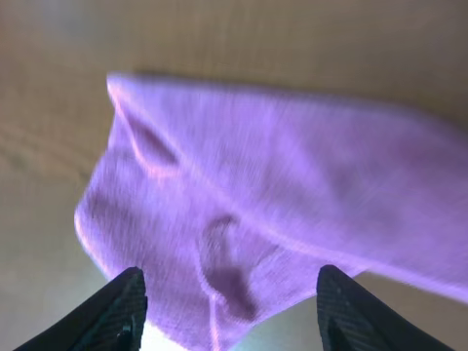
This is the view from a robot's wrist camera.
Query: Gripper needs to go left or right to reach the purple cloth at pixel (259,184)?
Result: right
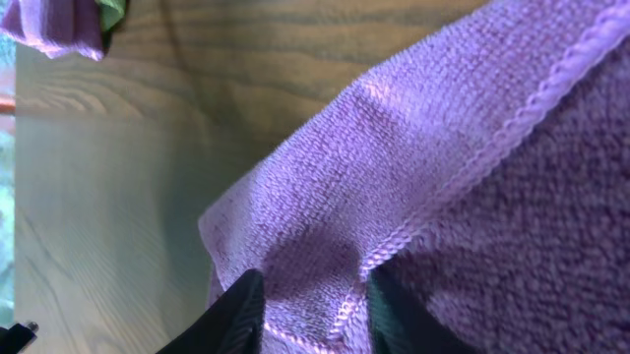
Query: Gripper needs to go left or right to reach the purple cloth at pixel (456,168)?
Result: right
